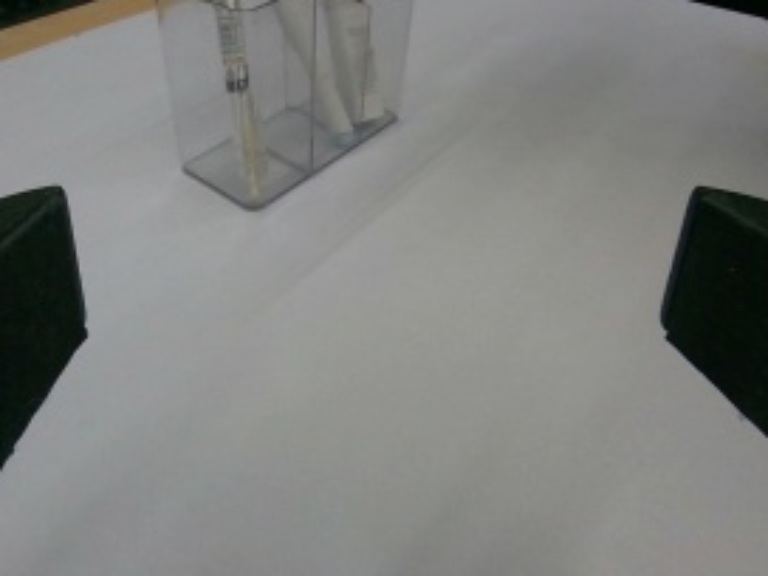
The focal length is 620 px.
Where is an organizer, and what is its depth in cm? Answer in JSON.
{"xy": [312, 77], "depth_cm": 29.0}
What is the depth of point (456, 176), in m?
0.333
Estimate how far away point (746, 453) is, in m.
0.211
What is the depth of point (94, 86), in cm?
40.1
